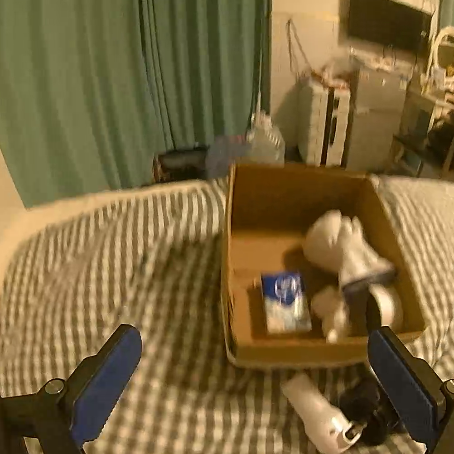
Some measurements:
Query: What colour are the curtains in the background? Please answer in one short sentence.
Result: The curtains are green.
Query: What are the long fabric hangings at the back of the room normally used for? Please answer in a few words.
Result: Blocking light and providing privacy.
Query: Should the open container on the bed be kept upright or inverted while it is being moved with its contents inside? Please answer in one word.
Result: Upright.
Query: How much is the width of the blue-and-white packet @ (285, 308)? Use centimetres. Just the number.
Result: 5.0
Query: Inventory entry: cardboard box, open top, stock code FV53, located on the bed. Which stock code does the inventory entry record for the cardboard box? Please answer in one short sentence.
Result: The recorded stock code is FV53.
